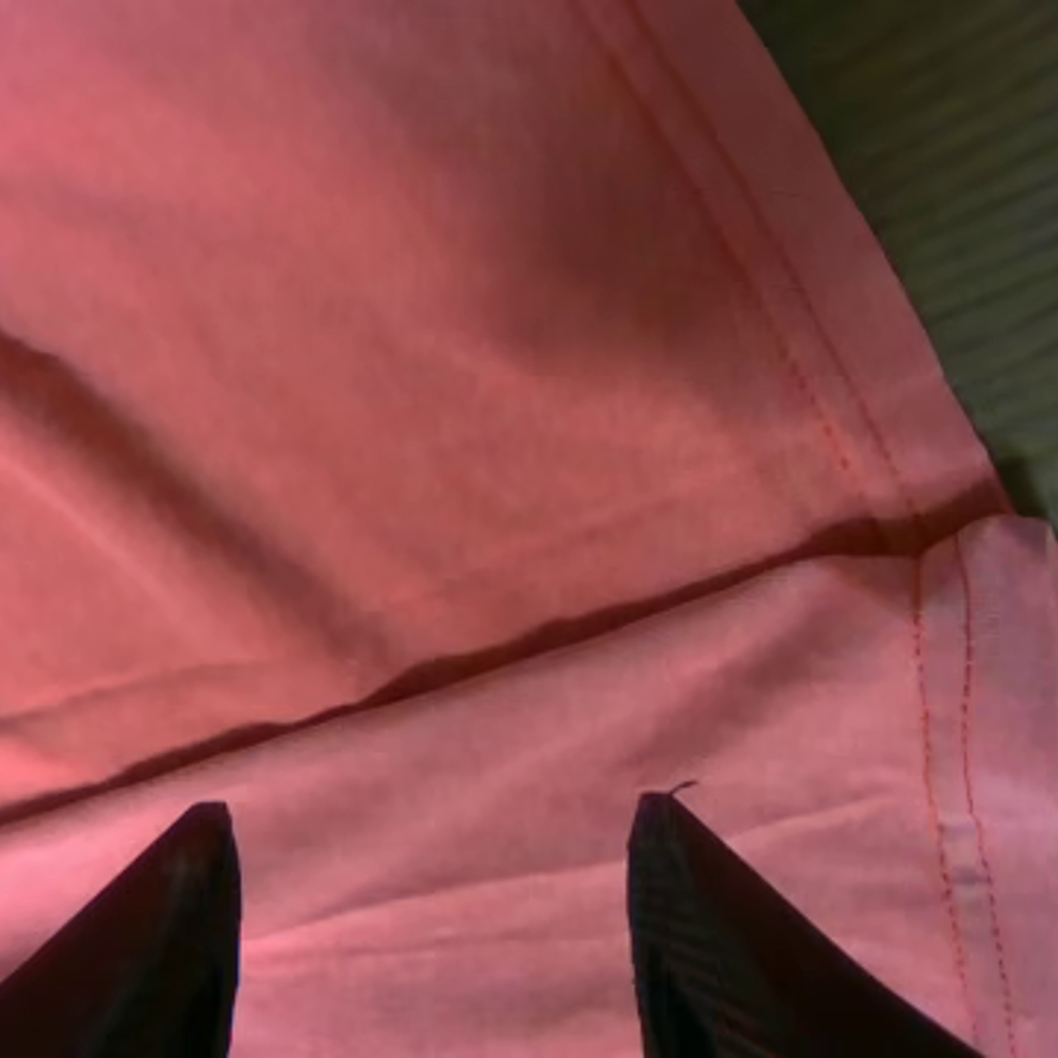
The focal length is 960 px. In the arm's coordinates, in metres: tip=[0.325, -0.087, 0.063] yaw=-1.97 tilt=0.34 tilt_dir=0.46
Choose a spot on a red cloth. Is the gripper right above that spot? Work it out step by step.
Red cloth: pixel (242, 401)
Going straight down, the gripper lands at: (539, 639)
Gap right in the image ≈ -0.055 m
Gap up in the image ≈ 0.040 m
Image right, in the arm's axes = (cos(yaw), sin(yaw)) = (cos(-1.97), sin(-1.97)) = (-0.389, -0.921)
Image up, in the arm's axes = (-sin(yaw), cos(yaw)) = (0.921, -0.389)
Move = gap right × image right + gap up × image up = -0.055 × (-0.389, -0.921) + 0.040 × (0.921, -0.389) = (0.058, 0.035) m
Target = tip + move = (0.325, -0.087) + (0.058, 0.035) = (0.383, -0.052) m
Distance to move = √(0.058² + 0.035²) = 0.068 m
Lined up (within 0.02 m)? 0.068 ≥ 0.02, so no
